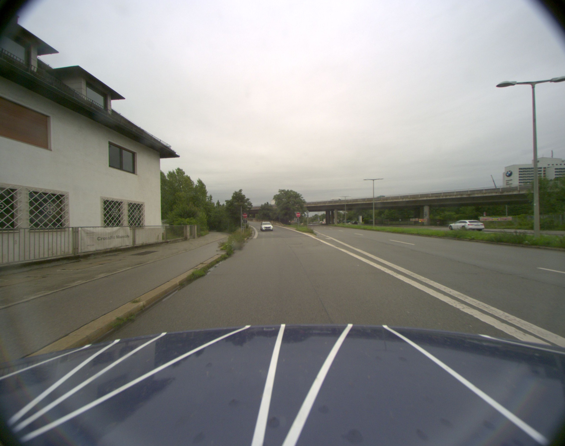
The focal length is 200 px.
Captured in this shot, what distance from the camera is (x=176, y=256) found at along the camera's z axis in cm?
915

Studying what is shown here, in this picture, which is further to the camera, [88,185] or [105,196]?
[105,196]

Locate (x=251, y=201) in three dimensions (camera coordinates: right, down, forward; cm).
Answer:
(-520, -382, 3182)

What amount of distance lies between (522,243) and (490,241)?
1.39 metres

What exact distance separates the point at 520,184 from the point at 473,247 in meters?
47.2

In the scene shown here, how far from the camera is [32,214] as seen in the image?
770cm

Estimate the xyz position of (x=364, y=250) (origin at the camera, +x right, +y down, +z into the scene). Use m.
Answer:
(4.29, 1.36, 10.49)

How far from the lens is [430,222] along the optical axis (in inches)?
2068

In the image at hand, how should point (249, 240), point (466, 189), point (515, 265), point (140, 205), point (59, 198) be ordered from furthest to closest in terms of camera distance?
point (466, 189), point (249, 240), point (140, 205), point (59, 198), point (515, 265)

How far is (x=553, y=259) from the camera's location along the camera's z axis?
7.20 m

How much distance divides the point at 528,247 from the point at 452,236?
15.6 ft

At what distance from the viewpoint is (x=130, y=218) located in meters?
11.6

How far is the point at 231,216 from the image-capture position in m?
34.1

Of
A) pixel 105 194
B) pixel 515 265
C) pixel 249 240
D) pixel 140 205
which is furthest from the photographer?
pixel 249 240

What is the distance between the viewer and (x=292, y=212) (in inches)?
1947

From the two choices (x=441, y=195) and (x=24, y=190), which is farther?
(x=441, y=195)

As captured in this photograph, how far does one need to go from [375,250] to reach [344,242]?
11.8ft

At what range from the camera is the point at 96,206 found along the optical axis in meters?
9.85

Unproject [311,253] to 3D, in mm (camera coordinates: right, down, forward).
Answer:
(1381, 1436, 9943)

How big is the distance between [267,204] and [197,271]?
219 ft

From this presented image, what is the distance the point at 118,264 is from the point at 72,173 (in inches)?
206

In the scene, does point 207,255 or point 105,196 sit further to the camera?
point 105,196

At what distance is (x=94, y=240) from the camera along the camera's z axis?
7.72 m
